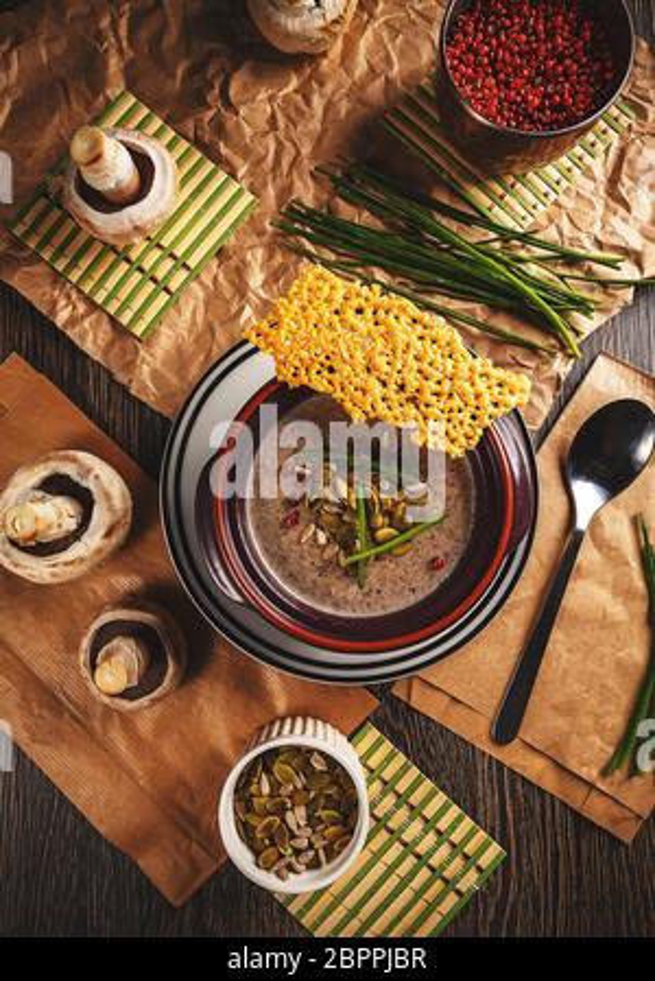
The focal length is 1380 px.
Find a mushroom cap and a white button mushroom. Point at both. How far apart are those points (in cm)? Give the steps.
Mushroom cap: pixel (140, 208), depth: about 70.6 cm
White button mushroom: pixel (118, 184), depth: about 69.3 cm
Gap in the image plane: about 1.3 cm
Depth gap = 70.6 - 69.3 = 1.3 cm
Total distance = sqrt(gap in the image plane^2 + depth gap^2) = sqrt(1.3^2 + 1.3^2) = 1.8 cm
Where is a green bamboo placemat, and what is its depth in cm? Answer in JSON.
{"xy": [153, 256], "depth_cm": 73.5}
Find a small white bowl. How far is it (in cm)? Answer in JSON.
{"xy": [311, 741], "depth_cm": 68.7}
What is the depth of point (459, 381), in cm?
64.2
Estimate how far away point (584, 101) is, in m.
0.704
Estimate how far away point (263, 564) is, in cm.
69.9
